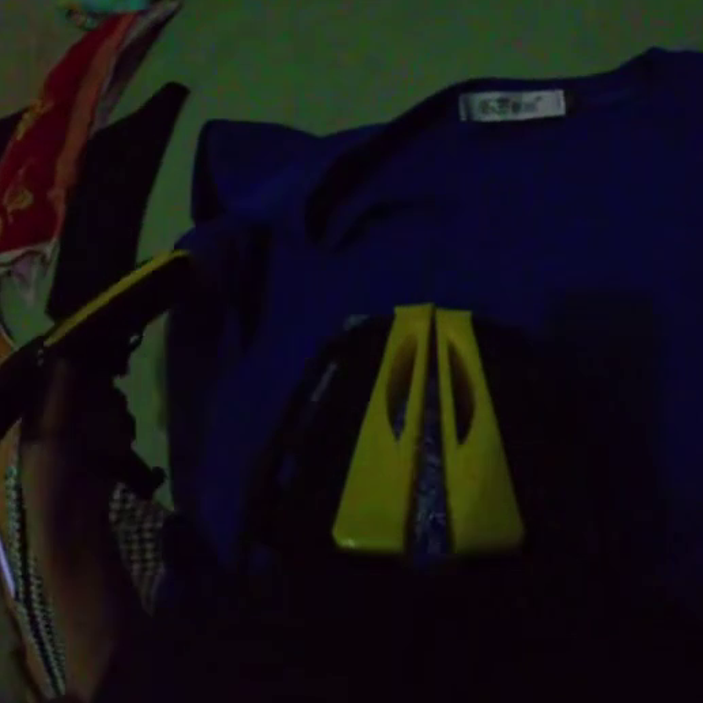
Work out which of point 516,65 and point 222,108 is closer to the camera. That's point 516,65.
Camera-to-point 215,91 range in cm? I'd estimate 43.0 cm.
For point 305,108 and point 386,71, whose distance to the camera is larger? Probably point 305,108.
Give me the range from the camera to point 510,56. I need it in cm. Roughly 21.4 cm from the viewpoint.
